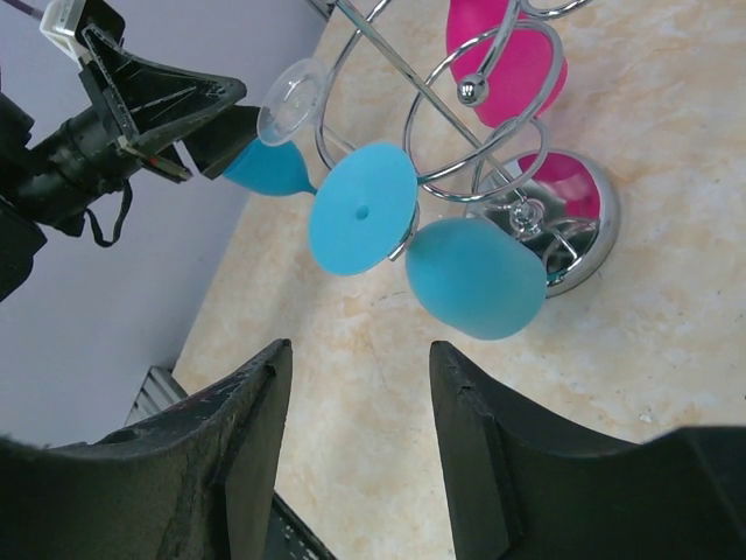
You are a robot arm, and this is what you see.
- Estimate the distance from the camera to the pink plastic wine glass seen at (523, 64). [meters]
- About 0.350 metres.
